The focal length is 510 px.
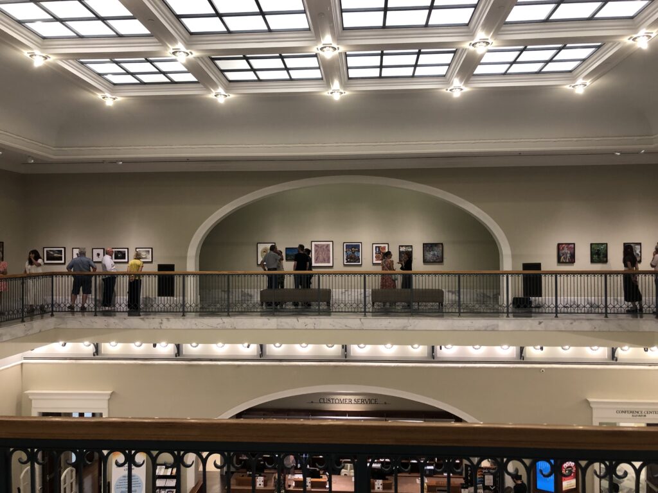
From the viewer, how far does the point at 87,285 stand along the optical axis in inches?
552

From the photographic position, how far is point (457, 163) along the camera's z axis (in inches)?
666

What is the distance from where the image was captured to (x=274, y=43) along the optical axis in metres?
10.6

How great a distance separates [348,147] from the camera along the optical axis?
15.5 m

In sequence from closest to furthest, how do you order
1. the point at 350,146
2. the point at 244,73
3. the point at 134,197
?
the point at 244,73
the point at 350,146
the point at 134,197

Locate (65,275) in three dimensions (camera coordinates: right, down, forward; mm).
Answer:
(-6968, 757, 13383)

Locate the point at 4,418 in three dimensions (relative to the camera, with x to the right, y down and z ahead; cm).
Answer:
(-160, 85, 249)

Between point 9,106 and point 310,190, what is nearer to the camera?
point 9,106

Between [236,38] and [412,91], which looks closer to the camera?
[236,38]

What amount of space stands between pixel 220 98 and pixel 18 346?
26.8 feet

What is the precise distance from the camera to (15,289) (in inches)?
499

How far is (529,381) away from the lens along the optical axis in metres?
14.6

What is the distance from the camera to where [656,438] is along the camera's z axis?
7.43 ft

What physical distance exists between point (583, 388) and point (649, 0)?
10067mm

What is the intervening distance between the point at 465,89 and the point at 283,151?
5681 mm

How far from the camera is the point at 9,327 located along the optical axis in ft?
39.1

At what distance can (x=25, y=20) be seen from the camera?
10.0 metres

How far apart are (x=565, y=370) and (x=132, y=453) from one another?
14.5 metres

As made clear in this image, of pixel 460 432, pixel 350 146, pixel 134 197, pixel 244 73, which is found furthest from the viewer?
pixel 134 197

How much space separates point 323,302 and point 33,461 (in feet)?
38.7

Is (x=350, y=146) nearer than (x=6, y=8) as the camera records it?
No

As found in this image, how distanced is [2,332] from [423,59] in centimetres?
1172

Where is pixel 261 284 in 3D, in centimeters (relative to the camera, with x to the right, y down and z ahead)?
(-248, 139, 1869)
